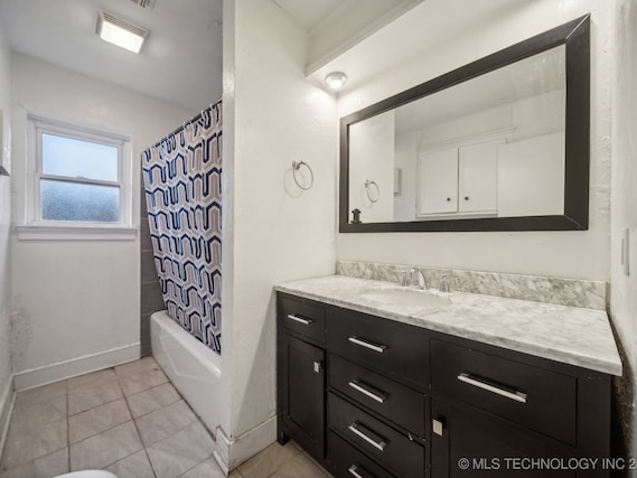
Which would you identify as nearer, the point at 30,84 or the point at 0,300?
the point at 0,300

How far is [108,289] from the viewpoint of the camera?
7.27ft

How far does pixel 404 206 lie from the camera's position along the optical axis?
1.57 m

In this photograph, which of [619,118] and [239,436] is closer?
[619,118]

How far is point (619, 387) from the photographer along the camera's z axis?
2.26 feet

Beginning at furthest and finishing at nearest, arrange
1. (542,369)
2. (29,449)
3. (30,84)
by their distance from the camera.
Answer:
1. (30,84)
2. (29,449)
3. (542,369)

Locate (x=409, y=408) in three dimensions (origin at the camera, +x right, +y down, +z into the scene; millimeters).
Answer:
(310, 588, 942)

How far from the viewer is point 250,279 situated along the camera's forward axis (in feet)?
4.45

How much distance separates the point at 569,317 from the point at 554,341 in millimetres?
319

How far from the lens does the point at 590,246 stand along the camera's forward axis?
3.51 ft

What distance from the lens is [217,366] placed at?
5.01 ft

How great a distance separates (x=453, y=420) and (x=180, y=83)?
2.83m

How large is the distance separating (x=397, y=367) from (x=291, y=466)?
872 millimetres

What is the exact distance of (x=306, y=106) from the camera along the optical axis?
5.39ft

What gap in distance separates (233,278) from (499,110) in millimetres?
1484

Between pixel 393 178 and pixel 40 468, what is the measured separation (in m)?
2.41

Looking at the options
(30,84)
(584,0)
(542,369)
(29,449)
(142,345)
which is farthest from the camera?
(142,345)

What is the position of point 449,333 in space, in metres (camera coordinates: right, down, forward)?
(0.40, 0.29, 0.84)

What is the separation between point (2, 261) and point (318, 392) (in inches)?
77.8

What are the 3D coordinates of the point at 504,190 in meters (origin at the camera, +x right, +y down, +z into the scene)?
(0.84, -0.22, 1.26)

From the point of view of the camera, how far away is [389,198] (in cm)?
164

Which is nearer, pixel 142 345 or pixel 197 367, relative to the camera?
pixel 197 367

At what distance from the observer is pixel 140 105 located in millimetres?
2339
